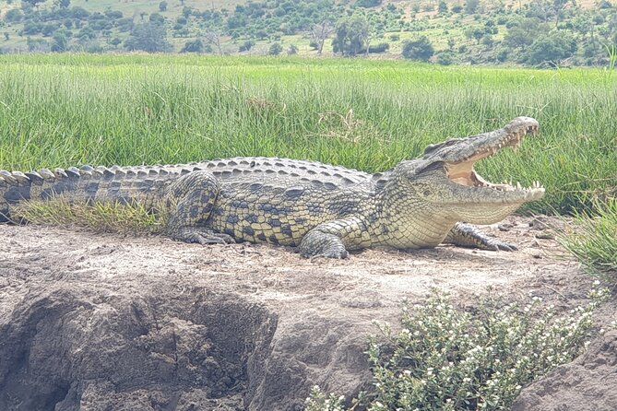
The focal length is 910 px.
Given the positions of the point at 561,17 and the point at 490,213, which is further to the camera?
the point at 561,17

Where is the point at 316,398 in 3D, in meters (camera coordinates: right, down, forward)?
(0.03, 0.76, 3.56)

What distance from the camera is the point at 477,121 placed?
9.66m

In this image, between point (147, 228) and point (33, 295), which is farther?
point (147, 228)

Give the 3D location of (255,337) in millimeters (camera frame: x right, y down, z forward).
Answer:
(-249, 627, 4289)

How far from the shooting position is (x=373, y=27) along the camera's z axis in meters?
77.2

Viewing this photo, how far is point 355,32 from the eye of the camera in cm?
6481

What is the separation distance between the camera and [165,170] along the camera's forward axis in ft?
22.4

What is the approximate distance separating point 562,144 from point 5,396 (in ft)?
16.9

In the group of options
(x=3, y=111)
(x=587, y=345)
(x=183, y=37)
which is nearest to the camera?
(x=587, y=345)

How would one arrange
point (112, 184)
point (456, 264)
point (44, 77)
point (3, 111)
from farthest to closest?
point (44, 77) → point (3, 111) → point (112, 184) → point (456, 264)

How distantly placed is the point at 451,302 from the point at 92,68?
47.2 feet

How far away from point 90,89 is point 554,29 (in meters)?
52.1

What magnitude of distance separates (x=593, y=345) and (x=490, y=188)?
7.27 feet

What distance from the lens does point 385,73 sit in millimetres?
20031

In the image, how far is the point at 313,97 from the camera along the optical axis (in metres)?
9.45

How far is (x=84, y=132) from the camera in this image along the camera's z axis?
8164 millimetres

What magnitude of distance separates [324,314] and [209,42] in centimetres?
7447

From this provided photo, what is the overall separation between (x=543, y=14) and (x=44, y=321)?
6672 centimetres

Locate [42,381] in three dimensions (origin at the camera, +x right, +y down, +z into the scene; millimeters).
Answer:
(-1286, 855, 4383)

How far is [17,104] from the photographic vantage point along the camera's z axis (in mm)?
8594

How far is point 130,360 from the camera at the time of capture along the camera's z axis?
4281 mm

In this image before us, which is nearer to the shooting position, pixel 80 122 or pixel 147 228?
pixel 147 228
